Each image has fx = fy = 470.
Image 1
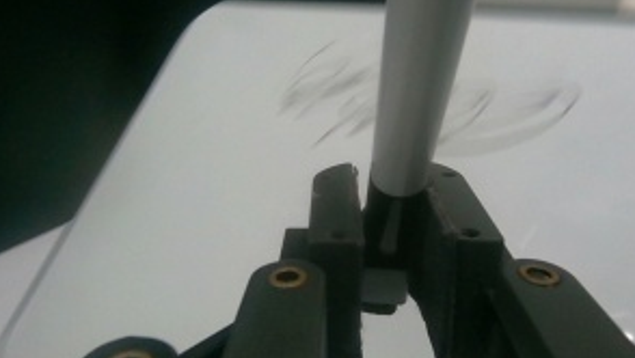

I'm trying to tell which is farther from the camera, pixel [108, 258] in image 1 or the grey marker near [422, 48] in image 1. Pixel [108, 258] in image 1 is farther.
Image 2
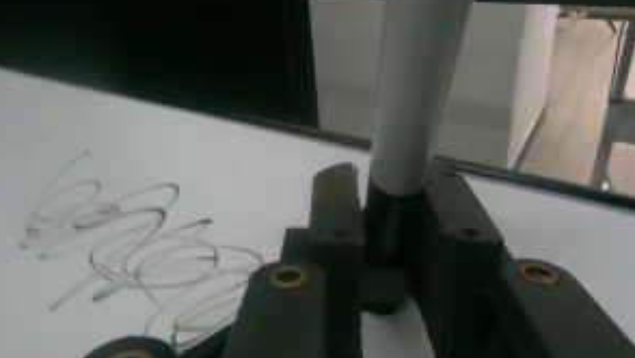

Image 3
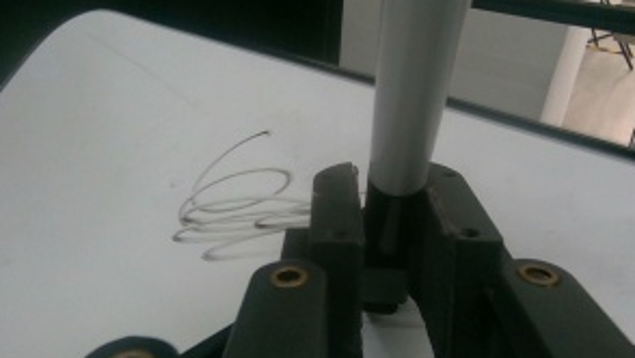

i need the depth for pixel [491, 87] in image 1 The depth is 196 millimetres.
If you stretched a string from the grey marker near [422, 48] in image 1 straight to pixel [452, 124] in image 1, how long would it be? Straight line: 140 millimetres.
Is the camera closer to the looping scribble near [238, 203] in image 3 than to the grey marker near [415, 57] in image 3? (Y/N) N.
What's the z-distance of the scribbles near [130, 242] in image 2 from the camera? Roughly 162 millimetres.
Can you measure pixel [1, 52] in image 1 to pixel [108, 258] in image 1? Estimated: 387 millimetres.
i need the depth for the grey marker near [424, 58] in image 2 Approximately 67 millimetres.
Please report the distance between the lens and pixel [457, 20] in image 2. Somewhere near 63 millimetres.
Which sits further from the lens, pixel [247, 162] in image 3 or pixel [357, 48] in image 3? Looks like pixel [357, 48] in image 3.
